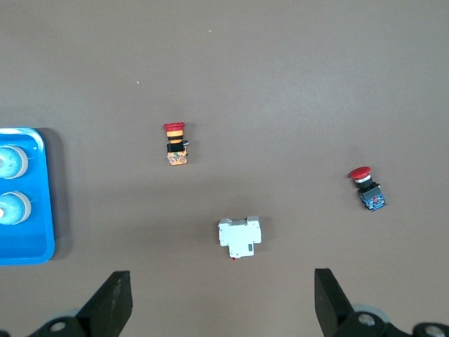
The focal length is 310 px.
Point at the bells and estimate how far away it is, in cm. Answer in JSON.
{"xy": [5, 162], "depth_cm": 57.2}
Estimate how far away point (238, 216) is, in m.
0.61
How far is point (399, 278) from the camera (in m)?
0.61
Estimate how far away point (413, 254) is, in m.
0.61
